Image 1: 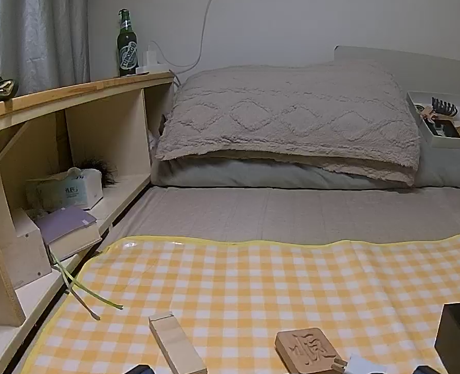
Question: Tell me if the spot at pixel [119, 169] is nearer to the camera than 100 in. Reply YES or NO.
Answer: YES

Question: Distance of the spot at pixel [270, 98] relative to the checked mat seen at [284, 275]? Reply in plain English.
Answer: Straight line: 22.3 in.

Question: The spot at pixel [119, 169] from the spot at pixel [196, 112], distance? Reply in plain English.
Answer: ~11.1 in

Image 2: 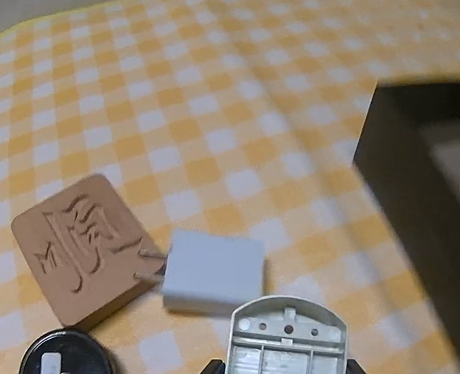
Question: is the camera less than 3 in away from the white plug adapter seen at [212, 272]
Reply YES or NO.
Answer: NO

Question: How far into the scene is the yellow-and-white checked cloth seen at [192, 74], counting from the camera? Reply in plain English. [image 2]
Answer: Depth: 12.0 in.

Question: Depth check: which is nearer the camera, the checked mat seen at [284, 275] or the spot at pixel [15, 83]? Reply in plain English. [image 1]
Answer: The spot at pixel [15, 83] is nearer the lens.

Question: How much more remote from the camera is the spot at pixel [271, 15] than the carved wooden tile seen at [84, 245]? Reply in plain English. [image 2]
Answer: 6.8 in, approximately.

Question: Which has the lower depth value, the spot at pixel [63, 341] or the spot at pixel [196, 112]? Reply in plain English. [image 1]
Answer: The spot at pixel [63, 341], by the look of it.

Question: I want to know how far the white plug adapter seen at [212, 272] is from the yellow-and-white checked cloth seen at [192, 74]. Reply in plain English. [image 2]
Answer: Best guess: 7.3 in.

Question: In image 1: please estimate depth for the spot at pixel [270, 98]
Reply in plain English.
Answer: The camera is 40.6 in from the spot at pixel [270, 98].

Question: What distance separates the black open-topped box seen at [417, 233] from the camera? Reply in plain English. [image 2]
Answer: The camera is 7.5 in from the black open-topped box seen at [417, 233].

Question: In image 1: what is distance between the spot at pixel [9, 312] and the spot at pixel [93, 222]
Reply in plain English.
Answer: Roughly 9.6 in in a straight line.

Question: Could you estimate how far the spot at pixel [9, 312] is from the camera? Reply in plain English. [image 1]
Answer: 17.3 in or so.

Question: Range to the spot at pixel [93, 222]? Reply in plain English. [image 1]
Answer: Looks like 25.8 in.

